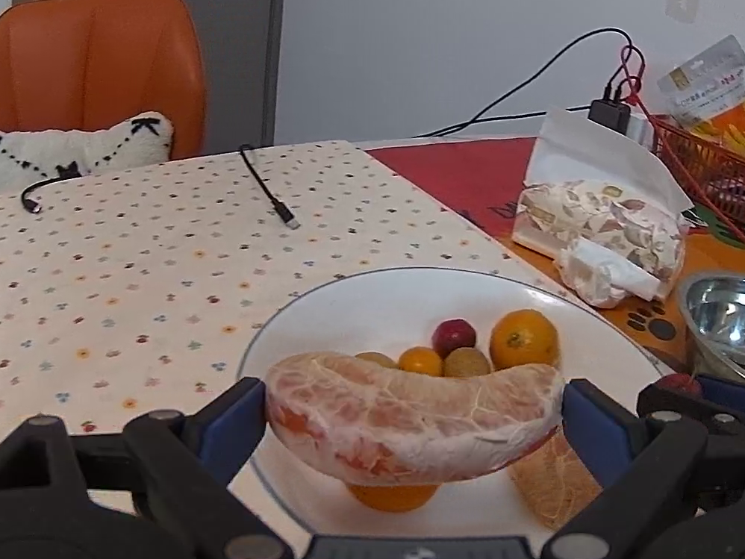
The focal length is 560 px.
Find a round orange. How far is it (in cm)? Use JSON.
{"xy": [525, 334], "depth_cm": 28.4}
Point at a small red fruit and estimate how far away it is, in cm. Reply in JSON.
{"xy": [454, 334], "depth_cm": 29.8}
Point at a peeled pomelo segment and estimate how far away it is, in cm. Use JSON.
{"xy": [363, 422], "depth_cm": 12.6}
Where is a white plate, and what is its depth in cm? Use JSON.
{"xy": [387, 310], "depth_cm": 31.0}
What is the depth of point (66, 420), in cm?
22.7
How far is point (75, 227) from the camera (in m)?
0.39
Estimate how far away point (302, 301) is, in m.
0.28
